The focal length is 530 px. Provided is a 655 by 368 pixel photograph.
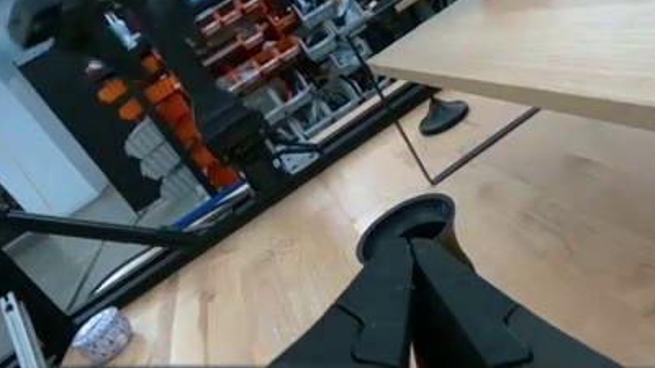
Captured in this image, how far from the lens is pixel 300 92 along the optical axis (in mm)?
2448

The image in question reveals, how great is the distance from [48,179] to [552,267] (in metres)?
4.840

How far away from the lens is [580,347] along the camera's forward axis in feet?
0.202

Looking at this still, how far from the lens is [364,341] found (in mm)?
64

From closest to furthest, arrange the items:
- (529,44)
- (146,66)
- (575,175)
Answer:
1. (529,44)
2. (575,175)
3. (146,66)

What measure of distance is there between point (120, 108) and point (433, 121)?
2556 mm

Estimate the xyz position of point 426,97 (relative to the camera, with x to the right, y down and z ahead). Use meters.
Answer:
(0.151, -0.132, 0.794)

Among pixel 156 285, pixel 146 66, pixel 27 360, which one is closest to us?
pixel 146 66

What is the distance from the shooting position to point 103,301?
2.596 feet

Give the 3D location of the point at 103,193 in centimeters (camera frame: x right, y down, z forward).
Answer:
(-187.8, 7.9, 454.4)

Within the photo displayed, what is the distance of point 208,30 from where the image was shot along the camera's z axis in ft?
7.633

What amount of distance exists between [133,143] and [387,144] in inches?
95.88

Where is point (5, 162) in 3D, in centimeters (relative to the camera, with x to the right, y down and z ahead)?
(-264.2, -17.9, 445.0)

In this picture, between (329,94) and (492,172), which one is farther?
(329,94)

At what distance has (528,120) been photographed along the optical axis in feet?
1.825

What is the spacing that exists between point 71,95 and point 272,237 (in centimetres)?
362.7

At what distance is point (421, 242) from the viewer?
10.3cm

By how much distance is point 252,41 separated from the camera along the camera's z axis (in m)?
2.404

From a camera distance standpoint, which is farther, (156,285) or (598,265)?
(156,285)

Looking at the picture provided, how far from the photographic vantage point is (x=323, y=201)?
0.681m

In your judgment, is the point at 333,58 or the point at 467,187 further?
the point at 333,58

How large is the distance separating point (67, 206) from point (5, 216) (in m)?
4.242

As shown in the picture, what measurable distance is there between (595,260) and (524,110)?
0.276m
